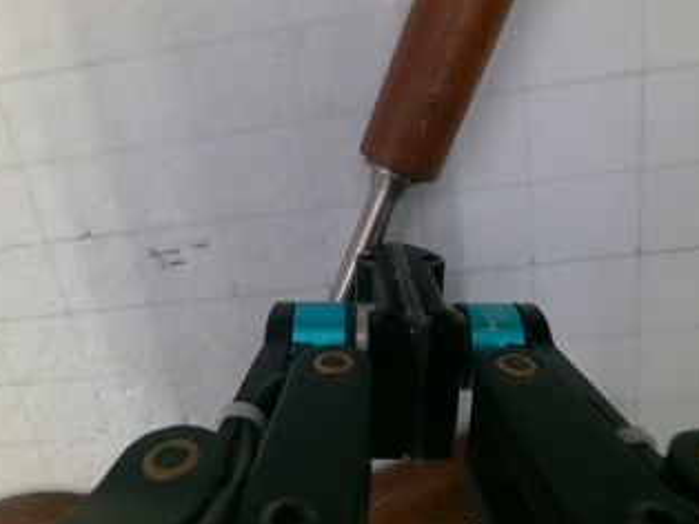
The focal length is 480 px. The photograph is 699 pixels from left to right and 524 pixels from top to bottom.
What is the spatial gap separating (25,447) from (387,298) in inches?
5.22

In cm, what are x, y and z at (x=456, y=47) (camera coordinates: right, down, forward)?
(1.9, -3.8, 8.4)

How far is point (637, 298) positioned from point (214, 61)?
11.1 centimetres

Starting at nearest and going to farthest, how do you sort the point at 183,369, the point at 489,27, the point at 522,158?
the point at 489,27, the point at 522,158, the point at 183,369

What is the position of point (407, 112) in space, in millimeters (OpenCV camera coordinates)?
(10, -27, 87)

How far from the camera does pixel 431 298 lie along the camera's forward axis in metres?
0.074

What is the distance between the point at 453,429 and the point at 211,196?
0.254ft

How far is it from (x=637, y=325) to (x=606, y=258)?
0.019 meters

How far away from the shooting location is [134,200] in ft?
0.381

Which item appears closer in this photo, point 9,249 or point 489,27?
point 489,27

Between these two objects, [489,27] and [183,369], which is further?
[183,369]

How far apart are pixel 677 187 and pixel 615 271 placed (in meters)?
0.022

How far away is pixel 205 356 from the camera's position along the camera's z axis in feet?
0.419

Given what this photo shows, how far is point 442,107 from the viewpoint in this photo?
0.086m

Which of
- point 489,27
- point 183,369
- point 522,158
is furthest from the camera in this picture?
point 183,369

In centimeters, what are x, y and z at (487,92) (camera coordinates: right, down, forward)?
(2.9, -3.6, 10.3)

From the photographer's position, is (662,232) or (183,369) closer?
(662,232)

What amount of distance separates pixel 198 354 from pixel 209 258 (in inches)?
1.07

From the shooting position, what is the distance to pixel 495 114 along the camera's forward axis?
10.4 cm

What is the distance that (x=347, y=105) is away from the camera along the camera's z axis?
0.106m

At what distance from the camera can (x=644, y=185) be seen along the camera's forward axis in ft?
0.347

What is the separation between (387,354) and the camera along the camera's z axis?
68mm

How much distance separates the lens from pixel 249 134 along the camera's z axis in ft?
0.358
